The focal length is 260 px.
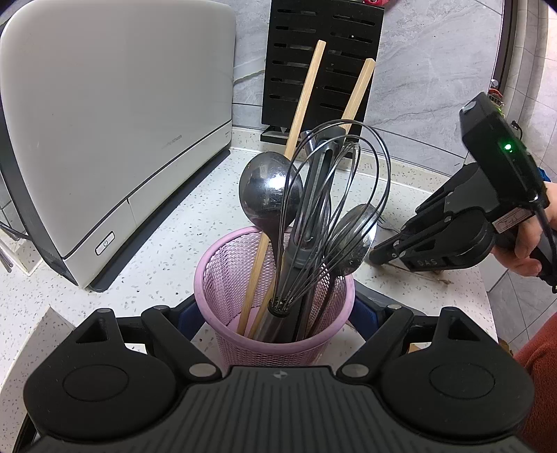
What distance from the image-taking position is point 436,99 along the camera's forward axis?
0.330 metres

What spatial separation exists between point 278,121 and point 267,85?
2.41 inches

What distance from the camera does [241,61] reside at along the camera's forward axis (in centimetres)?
36.5

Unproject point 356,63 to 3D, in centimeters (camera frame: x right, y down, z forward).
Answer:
(11.1, -24.1, 29.7)

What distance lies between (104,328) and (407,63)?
47.1 cm

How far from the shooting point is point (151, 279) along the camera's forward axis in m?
0.247

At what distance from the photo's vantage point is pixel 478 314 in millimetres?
238

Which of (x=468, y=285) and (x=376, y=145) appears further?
(x=376, y=145)

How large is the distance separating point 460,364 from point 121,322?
119 mm

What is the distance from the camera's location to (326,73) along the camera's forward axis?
31.7cm

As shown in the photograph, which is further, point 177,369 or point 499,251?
point 499,251

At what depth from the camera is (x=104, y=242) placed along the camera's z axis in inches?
8.43

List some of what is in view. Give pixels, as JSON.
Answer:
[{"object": "wire whisk", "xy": [345, 195]}, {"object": "pink mesh holder", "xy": [223, 279]}, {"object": "steel ladle", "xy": [270, 190]}, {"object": "dark grey slotted utensil", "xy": [324, 181]}]

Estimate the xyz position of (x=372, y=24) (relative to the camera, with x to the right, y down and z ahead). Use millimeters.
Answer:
(130, -289, 250)

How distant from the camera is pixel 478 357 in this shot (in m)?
0.054

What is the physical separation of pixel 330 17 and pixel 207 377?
402mm

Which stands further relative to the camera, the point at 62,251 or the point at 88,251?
the point at 88,251

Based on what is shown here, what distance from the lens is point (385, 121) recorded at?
0.385 m
